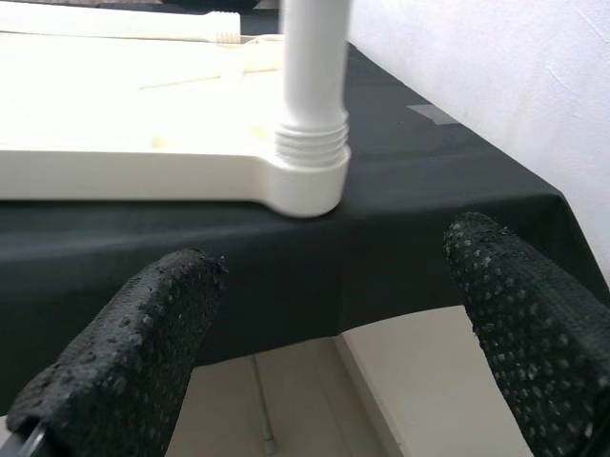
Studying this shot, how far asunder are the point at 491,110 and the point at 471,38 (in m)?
0.09

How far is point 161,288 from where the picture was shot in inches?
2.85

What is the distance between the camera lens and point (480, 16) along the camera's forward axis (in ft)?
1.43

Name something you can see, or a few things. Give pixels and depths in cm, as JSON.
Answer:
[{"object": "socket", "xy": [308, 176], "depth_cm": 23.1}]

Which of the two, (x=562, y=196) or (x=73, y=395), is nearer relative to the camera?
(x=73, y=395)

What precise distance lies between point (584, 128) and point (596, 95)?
27 millimetres

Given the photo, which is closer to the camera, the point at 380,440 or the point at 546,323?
the point at 546,323

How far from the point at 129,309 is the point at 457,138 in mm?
382

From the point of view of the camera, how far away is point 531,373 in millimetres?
67

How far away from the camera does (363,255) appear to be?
0.838 feet

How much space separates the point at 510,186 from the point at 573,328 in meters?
0.29

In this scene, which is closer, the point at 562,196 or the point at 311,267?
the point at 311,267

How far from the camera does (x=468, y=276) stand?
0.09 meters

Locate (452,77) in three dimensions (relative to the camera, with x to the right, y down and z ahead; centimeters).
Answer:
(17.8, -19.0, 48.9)

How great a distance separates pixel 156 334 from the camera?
2.59 inches

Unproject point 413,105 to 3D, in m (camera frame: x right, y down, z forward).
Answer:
(0.120, -0.146, 0.458)

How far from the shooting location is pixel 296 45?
198 millimetres

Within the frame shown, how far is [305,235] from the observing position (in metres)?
0.23
